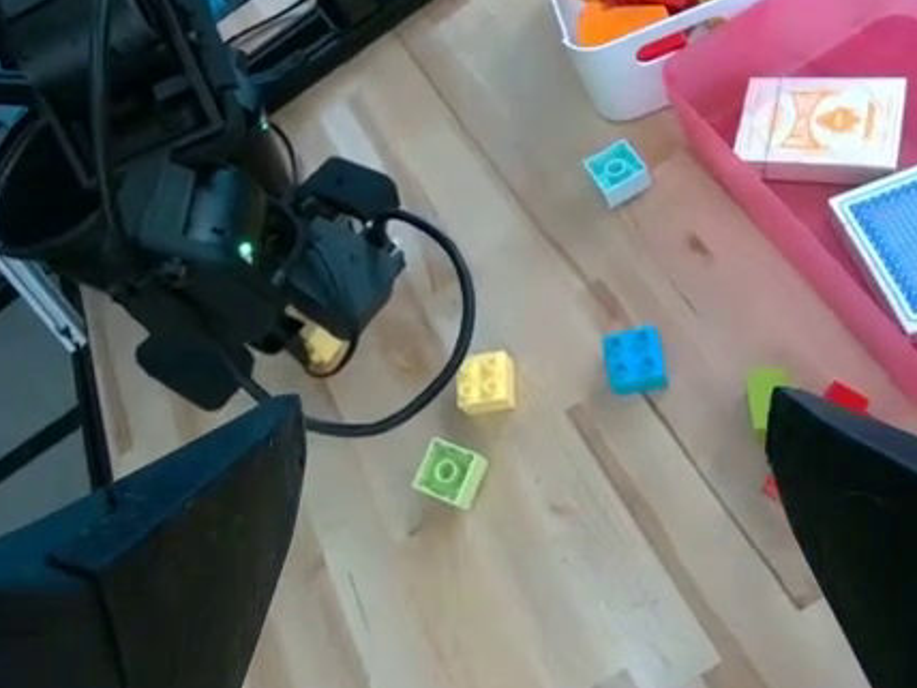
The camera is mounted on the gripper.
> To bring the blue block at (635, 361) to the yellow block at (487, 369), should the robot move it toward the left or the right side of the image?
left
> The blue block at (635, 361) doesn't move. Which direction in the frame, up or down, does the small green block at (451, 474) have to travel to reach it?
up
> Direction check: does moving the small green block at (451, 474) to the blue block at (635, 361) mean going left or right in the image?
right
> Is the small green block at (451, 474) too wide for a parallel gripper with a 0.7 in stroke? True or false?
true
